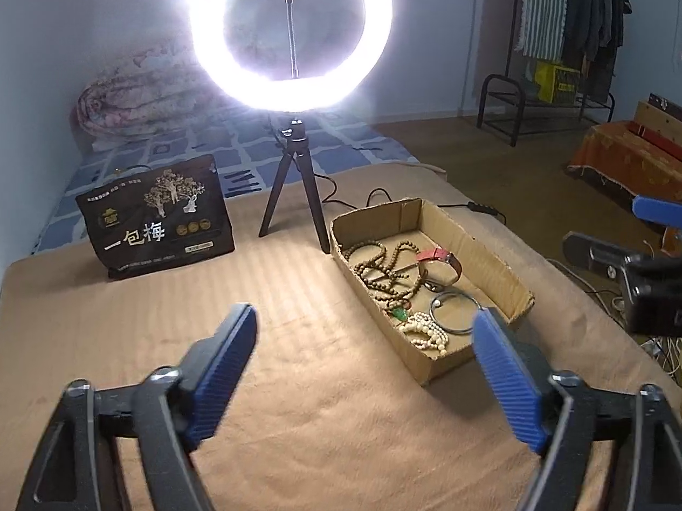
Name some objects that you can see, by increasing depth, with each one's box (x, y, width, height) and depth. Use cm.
1. white bead bracelet: [399, 312, 50, 42]; 38.3 cm
2. red strap watch: [416, 247, 47, 45]; 41.9 cm
3. cardboard box: [330, 198, 204, 186]; 43.3 cm
4. brown bead necklace: [342, 240, 81, 70]; 44.2 cm
5. black snack bag: [76, 154, 159, 125]; 44.8 cm
6. floral blanket: [75, 37, 173, 113]; 90.8 cm
7. yellow box: [534, 60, 47, 45]; 180.8 cm

